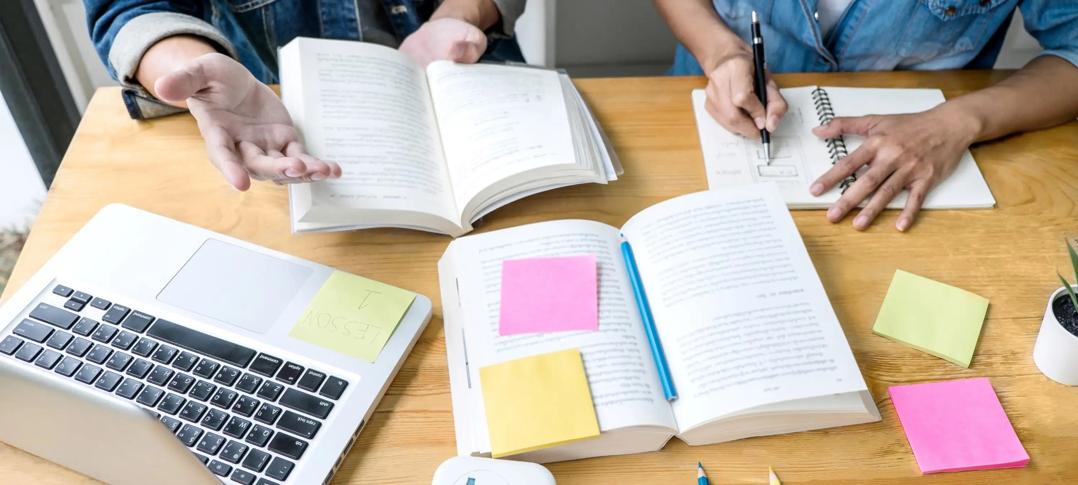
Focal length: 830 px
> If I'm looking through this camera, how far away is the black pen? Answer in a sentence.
The picture puts the black pen at a depth of 78.4 centimeters.
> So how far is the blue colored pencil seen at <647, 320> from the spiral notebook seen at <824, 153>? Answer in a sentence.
A string stretched from the blue colored pencil seen at <647, 320> to the spiral notebook seen at <824, 153> would measure 28.0 centimeters.
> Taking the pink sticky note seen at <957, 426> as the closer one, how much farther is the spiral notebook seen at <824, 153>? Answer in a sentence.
Compared with the pink sticky note seen at <957, 426>, the spiral notebook seen at <824, 153> is farther from the lens by 19.2 centimeters.
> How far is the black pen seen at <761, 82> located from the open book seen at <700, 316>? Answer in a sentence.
Measured in 3D, the distance from the black pen seen at <761, 82> to the open book seen at <700, 316> is 29.1 centimeters.
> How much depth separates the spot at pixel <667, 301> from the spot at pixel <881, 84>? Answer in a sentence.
Relative to the camera, the spot at pixel <881, 84> is deeper than the spot at pixel <667, 301> by 24.1 centimeters.
